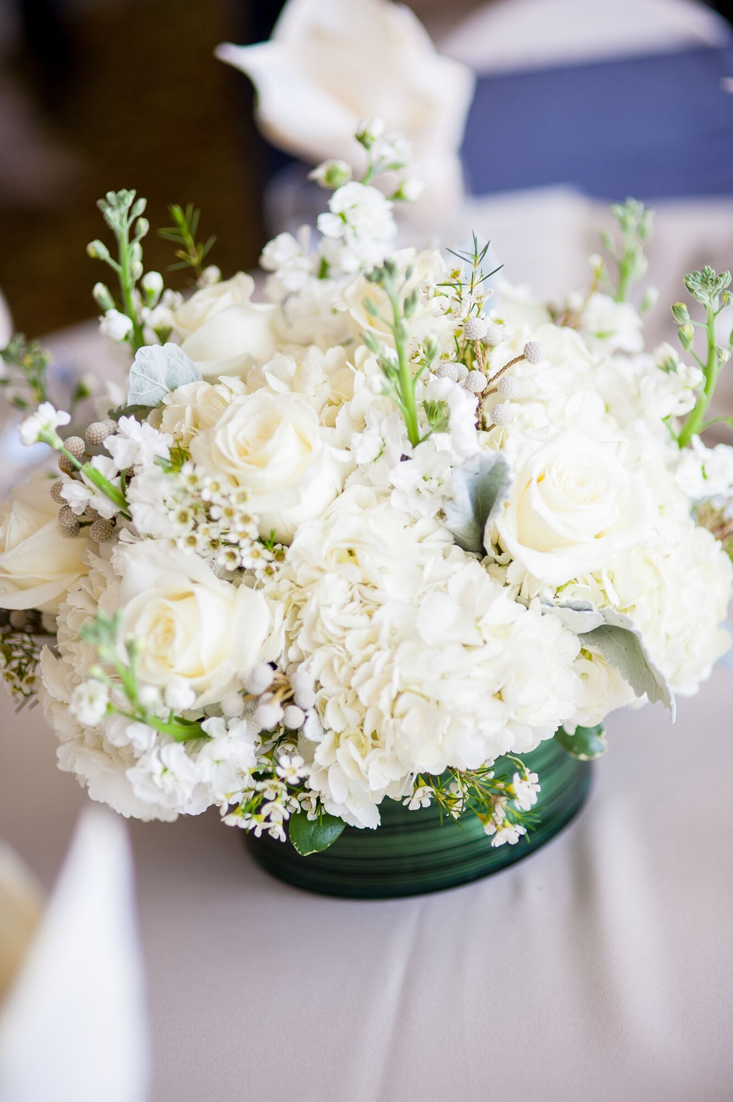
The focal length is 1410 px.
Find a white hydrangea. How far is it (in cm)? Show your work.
Location: (413, 652)
Edges: (310, 527), (495, 755)
Span in the image = √((495 - 310)² + (755 - 527)²) = 294 px
Actual span ≈ 12.2 cm
Depth = focal length · actual span / span in the image = 1410 · 12.2 / 294 = 58.5 cm
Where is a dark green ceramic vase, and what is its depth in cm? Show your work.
Location: (428, 841)
Edges: (273, 874), (587, 794)
Span in the image = √((587 - 273)² + (874 - 794)²) = 324 px
Actual span ≈ 16.1 cm
Depth = focal length · actual span / span in the image = 1410 · 16.1 / 324 = 70.1 cm
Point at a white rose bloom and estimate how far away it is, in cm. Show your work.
Location: (571, 506)
Edges: (513, 557), (623, 458)
Span in the image = √((623 - 513)² + (557 - 458)²) = 148 px
Actual span ≈ 6.3 cm
Depth = focal length · actual span / span in the image = 1410 · 6.3 / 148 = 60.0 cm
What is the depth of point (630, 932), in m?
0.68
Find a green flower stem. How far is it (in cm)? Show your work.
Location: (404, 366)
Edges: (389, 277), (415, 445)
Span in the image = √((415 - 389)² + (445 - 277)²) = 170 px
Actual span ≈ 7.0 cm
Depth = focal length · actual span / span in the image = 1410 · 7.0 / 170 = 58.1 cm
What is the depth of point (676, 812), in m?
0.75
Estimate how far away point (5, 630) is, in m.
0.71
